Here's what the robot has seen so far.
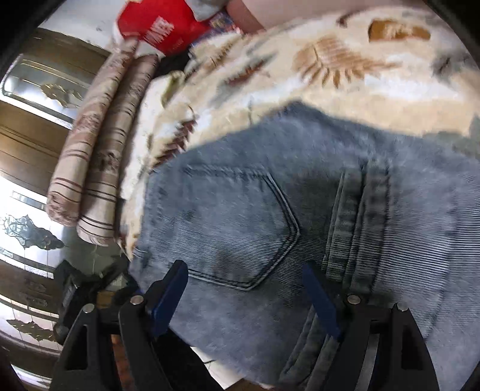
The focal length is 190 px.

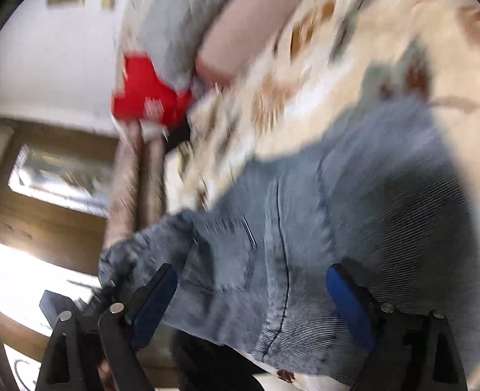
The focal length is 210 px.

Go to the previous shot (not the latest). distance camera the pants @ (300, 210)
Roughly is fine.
Approx. 131mm.
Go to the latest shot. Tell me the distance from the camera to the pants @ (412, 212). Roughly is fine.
Approx. 83mm.
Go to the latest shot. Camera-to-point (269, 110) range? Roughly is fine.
Approx. 309mm.
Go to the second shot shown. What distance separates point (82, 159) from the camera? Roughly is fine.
Approx. 1106mm.
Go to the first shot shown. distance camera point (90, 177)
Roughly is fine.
Approx. 376mm.
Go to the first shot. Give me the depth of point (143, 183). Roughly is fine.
Approx. 387mm.
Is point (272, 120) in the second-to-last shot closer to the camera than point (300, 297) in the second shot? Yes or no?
No.
